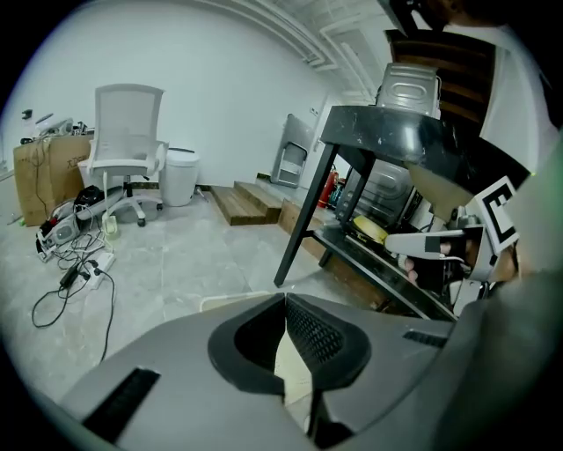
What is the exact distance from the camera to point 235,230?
3.493ft

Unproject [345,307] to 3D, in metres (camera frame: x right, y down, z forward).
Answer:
(0.041, 0.053, 0.075)

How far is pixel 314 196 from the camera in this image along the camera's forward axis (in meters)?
0.489

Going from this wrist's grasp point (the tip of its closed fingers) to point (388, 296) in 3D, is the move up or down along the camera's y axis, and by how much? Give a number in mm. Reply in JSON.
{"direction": "down", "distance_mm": 178}

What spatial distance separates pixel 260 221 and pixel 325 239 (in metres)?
0.834

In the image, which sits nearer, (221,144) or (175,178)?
(175,178)

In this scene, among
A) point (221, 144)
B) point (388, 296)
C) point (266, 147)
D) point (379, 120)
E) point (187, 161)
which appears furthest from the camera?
point (266, 147)

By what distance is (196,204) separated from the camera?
124.5 centimetres

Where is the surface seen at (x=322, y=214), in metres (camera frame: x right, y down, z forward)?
(0.358, -0.116, 1.191)

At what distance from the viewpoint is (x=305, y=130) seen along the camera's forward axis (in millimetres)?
1918

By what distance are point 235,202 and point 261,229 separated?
1.489 feet

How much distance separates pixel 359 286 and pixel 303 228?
2.089 feet

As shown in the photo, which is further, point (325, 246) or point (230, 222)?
point (230, 222)

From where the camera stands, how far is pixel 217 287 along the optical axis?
56.1cm

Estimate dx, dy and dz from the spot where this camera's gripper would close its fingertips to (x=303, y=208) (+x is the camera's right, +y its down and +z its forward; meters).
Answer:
(0.074, -0.129, 0.417)

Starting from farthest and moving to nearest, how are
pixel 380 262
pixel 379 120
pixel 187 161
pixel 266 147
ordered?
pixel 266 147 > pixel 187 161 > pixel 380 262 > pixel 379 120

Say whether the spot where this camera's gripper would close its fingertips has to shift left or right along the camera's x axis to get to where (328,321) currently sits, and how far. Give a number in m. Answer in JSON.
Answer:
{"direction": "right", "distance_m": 0.018}

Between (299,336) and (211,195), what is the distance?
1875 millimetres

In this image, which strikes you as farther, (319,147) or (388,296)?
(319,147)

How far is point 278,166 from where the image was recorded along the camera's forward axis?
76.05 inches

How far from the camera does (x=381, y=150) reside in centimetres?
29.0

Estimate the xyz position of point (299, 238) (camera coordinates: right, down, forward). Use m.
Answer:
(0.069, 0.048, 0.564)

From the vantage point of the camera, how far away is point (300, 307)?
0.089m

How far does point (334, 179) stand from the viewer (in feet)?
4.387

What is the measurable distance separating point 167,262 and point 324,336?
0.809 m

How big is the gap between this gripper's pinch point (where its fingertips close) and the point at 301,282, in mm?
727

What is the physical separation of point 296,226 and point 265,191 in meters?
1.341
